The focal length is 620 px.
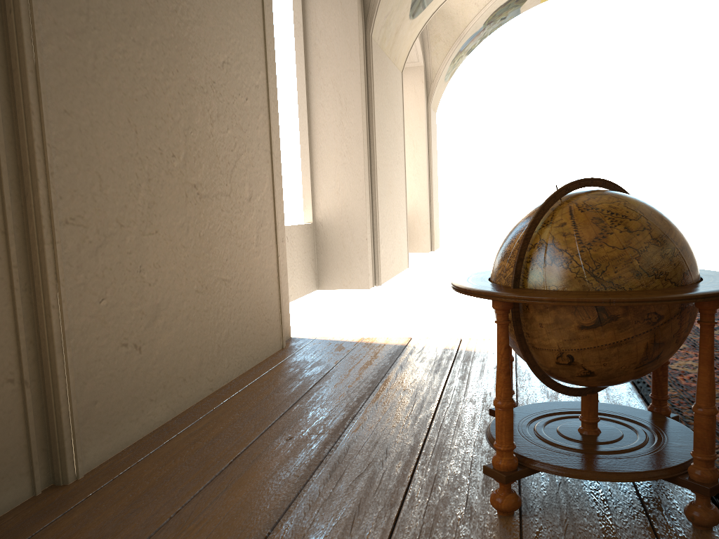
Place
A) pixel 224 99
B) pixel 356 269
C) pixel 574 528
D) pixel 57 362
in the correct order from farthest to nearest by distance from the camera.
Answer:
1. pixel 356 269
2. pixel 224 99
3. pixel 57 362
4. pixel 574 528

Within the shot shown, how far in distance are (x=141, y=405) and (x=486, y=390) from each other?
2.37m

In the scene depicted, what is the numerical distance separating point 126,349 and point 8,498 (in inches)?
40.1

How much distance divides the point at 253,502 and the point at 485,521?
3.49 feet

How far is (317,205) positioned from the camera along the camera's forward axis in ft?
34.2

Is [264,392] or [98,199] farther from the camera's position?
[264,392]

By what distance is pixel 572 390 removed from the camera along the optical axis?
9.45ft

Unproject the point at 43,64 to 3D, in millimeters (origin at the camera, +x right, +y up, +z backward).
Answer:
(-1556, 1071, -3069)

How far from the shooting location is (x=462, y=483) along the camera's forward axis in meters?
3.03

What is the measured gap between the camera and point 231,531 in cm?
266

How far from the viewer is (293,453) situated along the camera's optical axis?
11.4 ft

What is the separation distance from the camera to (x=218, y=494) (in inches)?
119

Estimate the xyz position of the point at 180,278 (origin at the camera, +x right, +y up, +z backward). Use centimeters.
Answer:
(-124, 3, -430)

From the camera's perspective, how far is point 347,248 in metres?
10.4

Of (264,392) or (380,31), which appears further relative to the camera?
(380,31)

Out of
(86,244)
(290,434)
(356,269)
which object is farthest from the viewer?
(356,269)

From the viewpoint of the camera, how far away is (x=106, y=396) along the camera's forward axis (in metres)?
3.51

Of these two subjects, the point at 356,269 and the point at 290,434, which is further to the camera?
the point at 356,269

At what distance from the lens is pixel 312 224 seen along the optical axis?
10.4 m

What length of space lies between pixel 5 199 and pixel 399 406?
8.68ft

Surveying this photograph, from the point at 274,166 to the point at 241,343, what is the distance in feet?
6.03

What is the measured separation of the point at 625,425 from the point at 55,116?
3.23 m

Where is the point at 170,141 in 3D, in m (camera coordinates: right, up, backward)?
(-1.27, 0.95, -4.21)
